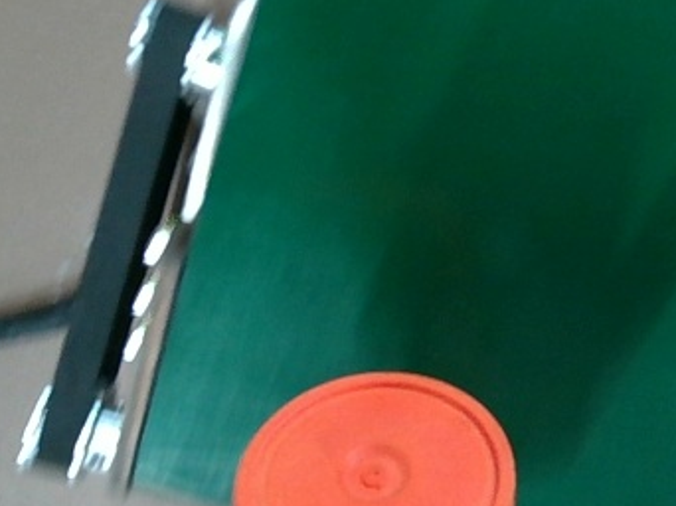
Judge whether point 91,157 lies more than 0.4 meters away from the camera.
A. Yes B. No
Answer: B
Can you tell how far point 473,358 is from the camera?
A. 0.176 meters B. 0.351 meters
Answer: A
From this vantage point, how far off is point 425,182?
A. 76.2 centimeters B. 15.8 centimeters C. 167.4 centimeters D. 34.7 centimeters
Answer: B
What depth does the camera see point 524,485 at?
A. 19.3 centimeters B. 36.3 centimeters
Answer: A
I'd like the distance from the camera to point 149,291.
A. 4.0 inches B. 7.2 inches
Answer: B
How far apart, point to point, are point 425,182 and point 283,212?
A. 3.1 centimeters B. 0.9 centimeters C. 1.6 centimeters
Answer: A
